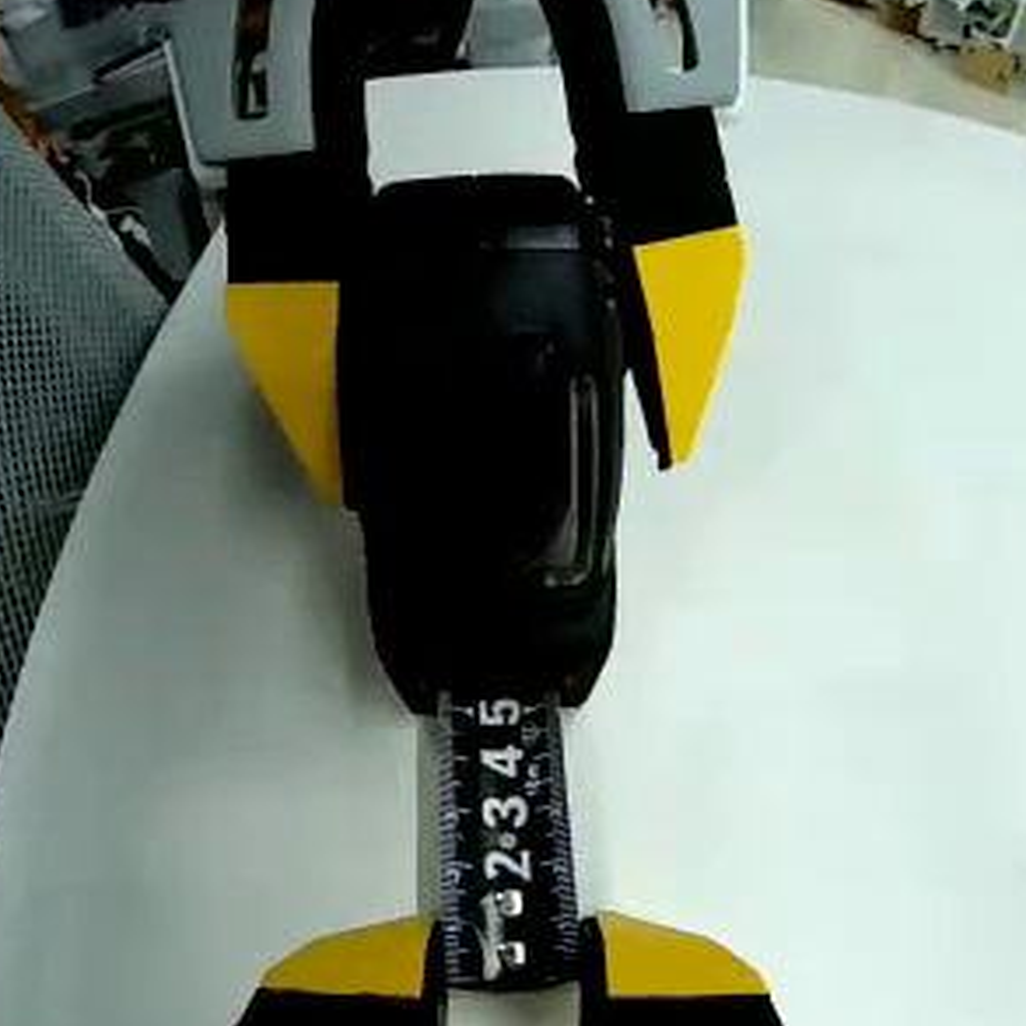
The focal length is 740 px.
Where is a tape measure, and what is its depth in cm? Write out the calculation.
Location: (502, 800)
Endpoints: (439, 842), (569, 842)
Apparent size = 569 - 439 = 130 px
Physical size ~ 2.3 cm
Depth = focal length * physical size / apparent size = 740 * 2.3 / 130 = 13.1 cm
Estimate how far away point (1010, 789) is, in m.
0.135
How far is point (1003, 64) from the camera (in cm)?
256.7
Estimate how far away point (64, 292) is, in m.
0.224
